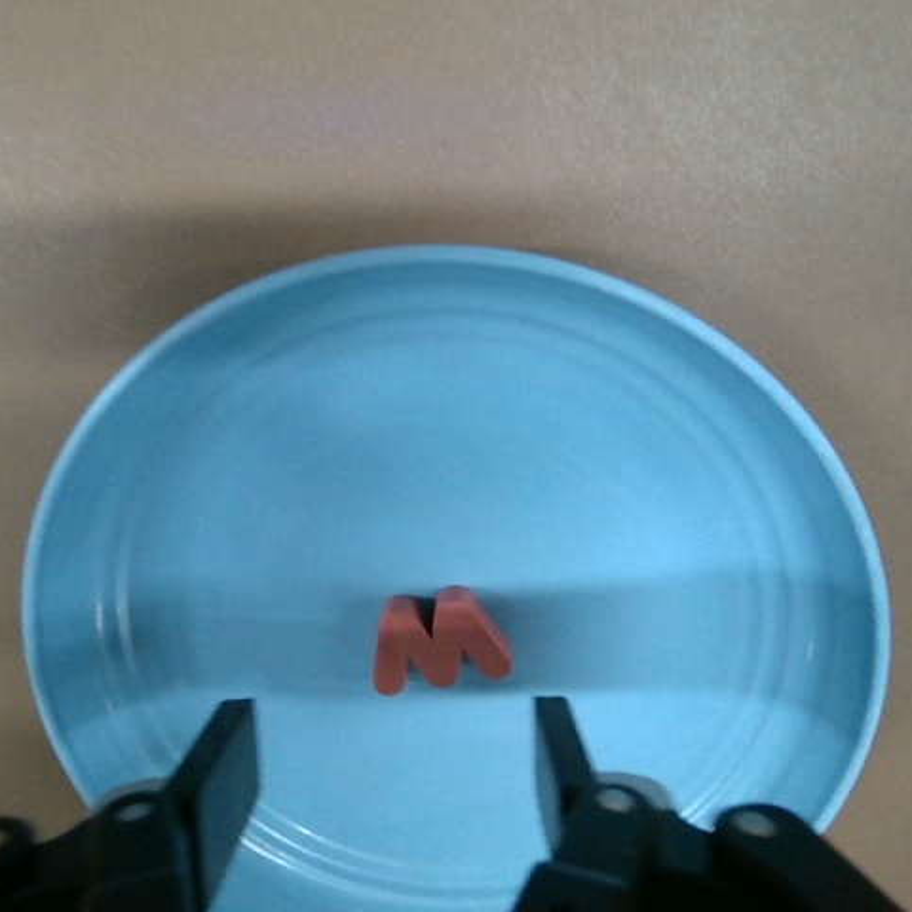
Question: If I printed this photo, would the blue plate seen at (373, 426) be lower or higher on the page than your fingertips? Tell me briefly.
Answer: In the photo, the blue plate seen at (373, 426) appears higher than the fingertips.

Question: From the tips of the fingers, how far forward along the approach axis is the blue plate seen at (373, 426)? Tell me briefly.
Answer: 14 millimeters forward.

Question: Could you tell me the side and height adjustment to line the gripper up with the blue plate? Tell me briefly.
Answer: Shift it 5 millimeters left and 66 millimeters up.

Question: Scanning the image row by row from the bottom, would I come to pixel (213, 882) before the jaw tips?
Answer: Yes.

